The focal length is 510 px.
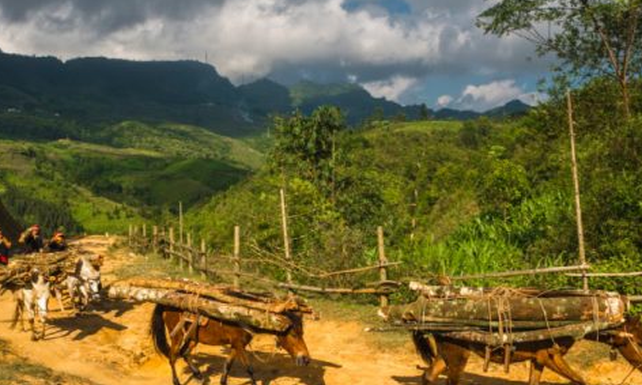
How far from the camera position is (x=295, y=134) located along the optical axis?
1020 inches

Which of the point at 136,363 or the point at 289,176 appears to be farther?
the point at 289,176

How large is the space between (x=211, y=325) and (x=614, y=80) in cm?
1927

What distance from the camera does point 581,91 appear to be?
860 inches

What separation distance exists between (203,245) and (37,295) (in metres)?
8.47

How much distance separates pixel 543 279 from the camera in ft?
44.0

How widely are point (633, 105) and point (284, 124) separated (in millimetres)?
15126

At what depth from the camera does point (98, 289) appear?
12559 millimetres

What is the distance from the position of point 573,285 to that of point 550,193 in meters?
6.08

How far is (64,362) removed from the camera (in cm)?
1034

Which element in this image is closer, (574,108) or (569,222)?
(569,222)

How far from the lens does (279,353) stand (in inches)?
448

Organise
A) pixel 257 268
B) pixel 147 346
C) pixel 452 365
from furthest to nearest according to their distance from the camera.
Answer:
pixel 257 268 > pixel 147 346 > pixel 452 365

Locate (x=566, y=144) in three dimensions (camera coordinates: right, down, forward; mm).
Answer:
(8836, -1691, 18893)

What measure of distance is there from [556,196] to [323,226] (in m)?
8.29

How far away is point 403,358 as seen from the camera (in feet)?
36.2

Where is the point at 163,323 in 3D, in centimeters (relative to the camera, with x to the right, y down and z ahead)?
(-317, 263, 998)

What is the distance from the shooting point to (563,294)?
795cm

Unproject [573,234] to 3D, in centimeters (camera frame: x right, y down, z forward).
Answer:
(722, 123, 1493)

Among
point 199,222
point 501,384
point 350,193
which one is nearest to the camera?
point 501,384

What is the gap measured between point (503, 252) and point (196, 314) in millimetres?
10659

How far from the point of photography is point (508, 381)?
950 centimetres

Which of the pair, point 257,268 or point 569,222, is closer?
point 569,222
